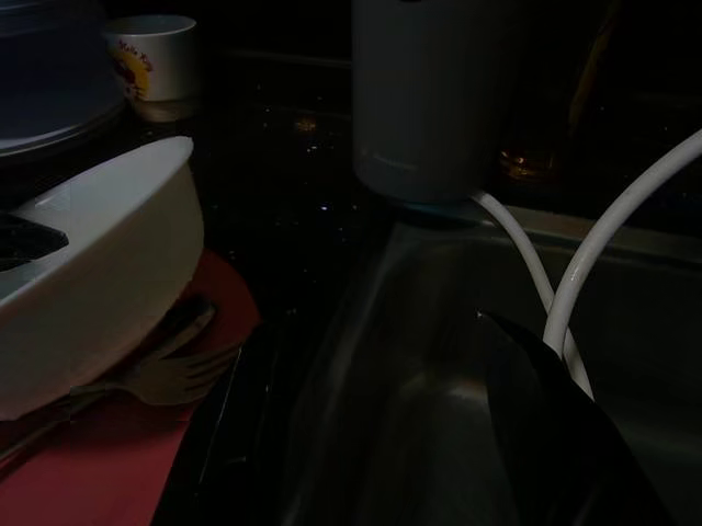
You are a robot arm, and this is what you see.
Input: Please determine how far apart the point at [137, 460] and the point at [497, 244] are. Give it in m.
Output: 0.273m
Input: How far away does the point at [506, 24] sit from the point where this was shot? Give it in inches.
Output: 10.5in
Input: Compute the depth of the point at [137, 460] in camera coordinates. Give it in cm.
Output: 16.2cm
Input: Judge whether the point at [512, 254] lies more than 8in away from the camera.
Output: Yep
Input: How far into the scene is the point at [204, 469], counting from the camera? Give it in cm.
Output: 6.4cm
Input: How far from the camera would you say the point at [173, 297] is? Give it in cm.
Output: 17.6cm
